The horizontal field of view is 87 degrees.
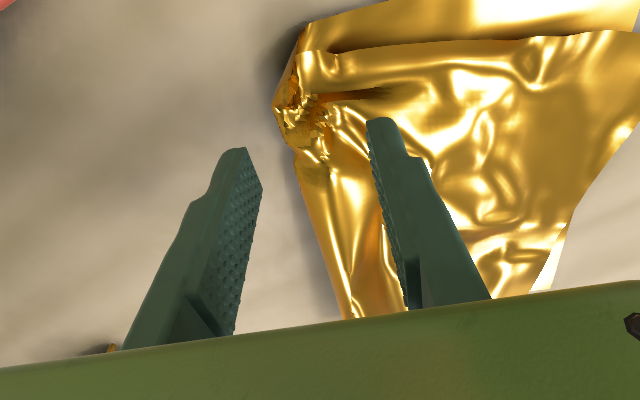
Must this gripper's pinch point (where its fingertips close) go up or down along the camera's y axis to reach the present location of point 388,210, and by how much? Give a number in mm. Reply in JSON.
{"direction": "down", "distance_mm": 26}

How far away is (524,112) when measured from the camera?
17.0 cm

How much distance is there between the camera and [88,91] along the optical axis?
0.531 feet

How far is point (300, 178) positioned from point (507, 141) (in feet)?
0.364

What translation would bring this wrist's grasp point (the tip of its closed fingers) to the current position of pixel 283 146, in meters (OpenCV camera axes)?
(-0.016, -0.005, 0.037)

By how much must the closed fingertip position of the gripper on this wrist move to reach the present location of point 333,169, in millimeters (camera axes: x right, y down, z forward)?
(11, 8, 22)

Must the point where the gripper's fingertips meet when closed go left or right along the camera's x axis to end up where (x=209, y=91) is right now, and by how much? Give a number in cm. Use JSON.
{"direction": "left", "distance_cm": 5.0}

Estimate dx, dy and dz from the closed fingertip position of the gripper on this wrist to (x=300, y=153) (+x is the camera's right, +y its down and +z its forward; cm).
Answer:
(-0.6, 0.1, 2.0)

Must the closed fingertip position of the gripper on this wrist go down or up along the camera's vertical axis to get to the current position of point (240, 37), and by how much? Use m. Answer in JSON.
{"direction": "up", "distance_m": 0.048}

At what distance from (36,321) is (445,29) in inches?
14.22

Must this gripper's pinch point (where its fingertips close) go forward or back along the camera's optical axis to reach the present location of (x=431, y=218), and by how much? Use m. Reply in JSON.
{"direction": "back", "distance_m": 0.067}

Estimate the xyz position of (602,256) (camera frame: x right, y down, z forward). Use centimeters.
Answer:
(20.1, 4.0, 24.0)

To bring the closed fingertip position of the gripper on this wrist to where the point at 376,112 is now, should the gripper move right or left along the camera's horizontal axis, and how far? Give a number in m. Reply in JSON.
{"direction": "right", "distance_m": 0.031}

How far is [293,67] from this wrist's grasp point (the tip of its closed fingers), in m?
0.034

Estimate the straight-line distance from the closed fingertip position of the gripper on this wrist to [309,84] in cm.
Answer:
3.4

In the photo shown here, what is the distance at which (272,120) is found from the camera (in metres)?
0.172

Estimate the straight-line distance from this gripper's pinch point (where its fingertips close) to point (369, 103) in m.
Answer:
0.038

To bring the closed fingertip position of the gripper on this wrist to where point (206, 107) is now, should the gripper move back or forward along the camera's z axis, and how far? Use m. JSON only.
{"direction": "forward", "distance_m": 0.023}

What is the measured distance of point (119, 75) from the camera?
15.8 cm

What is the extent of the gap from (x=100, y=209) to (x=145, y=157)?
53 mm
